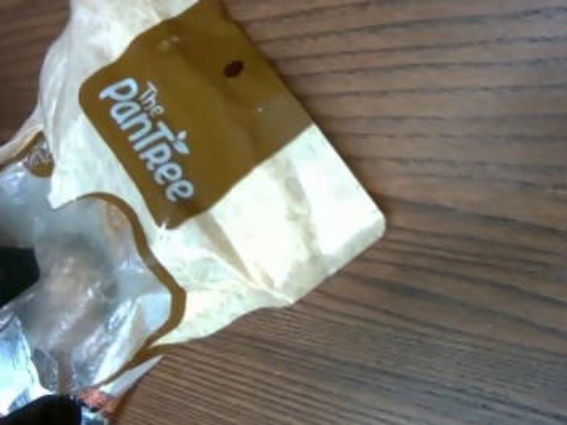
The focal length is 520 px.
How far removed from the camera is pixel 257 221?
0.624 feet

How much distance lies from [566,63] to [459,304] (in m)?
0.084

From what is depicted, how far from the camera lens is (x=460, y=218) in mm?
170

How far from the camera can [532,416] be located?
0.543 ft

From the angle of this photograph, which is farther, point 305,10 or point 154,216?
point 154,216

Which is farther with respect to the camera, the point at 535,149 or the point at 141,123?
the point at 141,123

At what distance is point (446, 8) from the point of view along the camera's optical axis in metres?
0.165

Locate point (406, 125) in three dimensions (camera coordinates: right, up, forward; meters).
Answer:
(0.042, 0.030, 0.175)

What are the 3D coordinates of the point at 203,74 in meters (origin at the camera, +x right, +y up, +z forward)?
(-0.028, 0.050, 0.194)

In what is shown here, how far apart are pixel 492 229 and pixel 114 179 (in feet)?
0.482

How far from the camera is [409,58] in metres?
0.172

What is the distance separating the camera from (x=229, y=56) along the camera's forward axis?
0.195 metres

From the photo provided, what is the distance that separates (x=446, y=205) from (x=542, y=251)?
3.4 centimetres

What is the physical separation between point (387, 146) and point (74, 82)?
0.128 metres

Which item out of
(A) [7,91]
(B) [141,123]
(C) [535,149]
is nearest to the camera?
(C) [535,149]

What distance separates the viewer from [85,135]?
0.216 meters

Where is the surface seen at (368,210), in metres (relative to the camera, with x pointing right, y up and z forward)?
(0.030, 0.001, 0.181)

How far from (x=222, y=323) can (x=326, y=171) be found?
0.263 ft

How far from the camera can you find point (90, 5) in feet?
0.704

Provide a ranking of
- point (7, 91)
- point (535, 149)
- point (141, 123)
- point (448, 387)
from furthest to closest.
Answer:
point (7, 91), point (141, 123), point (448, 387), point (535, 149)

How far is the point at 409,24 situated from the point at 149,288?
144mm

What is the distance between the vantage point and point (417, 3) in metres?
0.169

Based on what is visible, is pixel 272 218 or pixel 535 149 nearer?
pixel 535 149
